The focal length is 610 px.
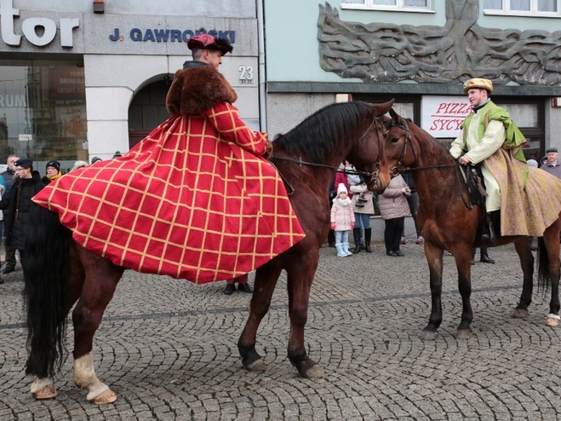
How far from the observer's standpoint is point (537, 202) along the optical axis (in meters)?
5.86

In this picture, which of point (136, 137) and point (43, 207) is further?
point (136, 137)

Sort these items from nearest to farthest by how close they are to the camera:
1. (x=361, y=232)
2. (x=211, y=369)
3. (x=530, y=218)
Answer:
(x=211, y=369), (x=530, y=218), (x=361, y=232)

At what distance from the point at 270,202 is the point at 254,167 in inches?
10.3

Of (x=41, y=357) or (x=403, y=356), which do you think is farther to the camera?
(x=403, y=356)

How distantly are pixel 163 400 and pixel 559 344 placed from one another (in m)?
3.36

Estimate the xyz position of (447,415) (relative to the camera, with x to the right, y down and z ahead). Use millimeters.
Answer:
(1020, 1252, 3751)

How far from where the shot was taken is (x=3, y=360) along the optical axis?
503cm

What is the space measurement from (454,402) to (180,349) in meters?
2.41

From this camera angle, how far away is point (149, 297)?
767cm

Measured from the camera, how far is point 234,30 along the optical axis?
517 inches

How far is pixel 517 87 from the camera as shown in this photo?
1448 cm

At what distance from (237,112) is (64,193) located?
4.05ft

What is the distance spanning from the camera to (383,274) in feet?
30.1

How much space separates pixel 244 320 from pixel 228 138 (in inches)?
108

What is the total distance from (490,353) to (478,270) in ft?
14.9

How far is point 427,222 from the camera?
5782mm

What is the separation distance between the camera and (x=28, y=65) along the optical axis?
12743mm

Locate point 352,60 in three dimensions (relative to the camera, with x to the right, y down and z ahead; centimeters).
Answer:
(158, -332, 1355)

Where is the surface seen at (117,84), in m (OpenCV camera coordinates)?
(-3.37, -2.60, 12.66)

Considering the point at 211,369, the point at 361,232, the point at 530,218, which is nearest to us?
the point at 211,369

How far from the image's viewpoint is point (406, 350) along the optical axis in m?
5.12

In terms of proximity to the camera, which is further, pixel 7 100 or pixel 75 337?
pixel 7 100
